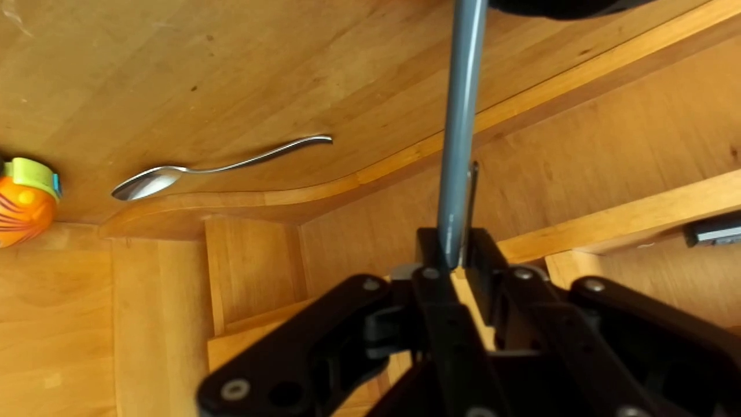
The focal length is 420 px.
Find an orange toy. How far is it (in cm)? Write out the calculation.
Pixel: (29, 183)
Endpoints: (30, 160), (30, 238)
Apparent size = 238 - 160 = 78 px
True size ≈ 6.6 cm
Depth = focal length * true size / apparent size = 420 * 6.6 / 78 = 35.5 cm
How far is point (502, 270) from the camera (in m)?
0.131
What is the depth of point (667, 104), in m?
0.367
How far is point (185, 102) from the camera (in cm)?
31.6
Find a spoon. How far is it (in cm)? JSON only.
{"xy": [147, 183], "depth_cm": 40.0}
